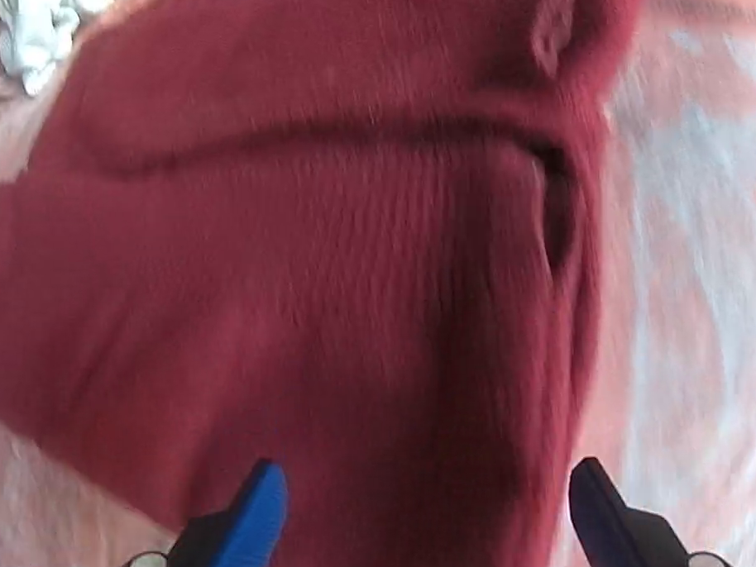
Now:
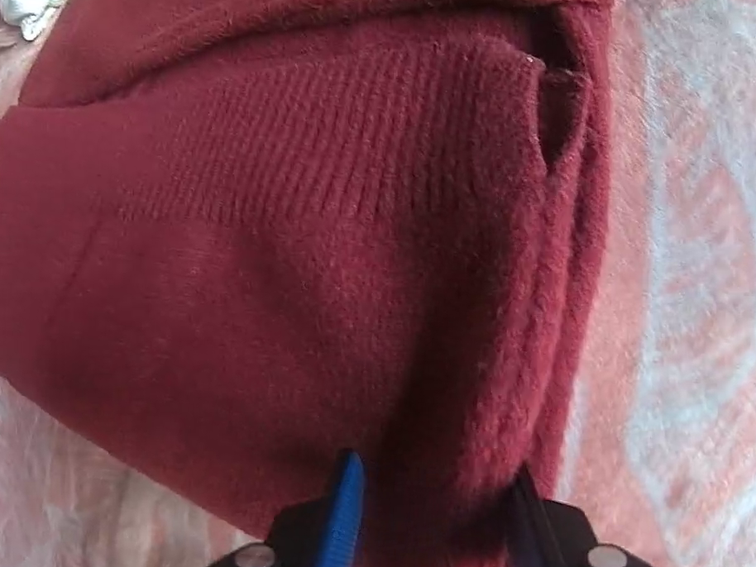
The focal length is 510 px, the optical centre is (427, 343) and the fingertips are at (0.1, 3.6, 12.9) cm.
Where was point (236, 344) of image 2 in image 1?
[272, 418]
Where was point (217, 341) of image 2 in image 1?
[253, 415]
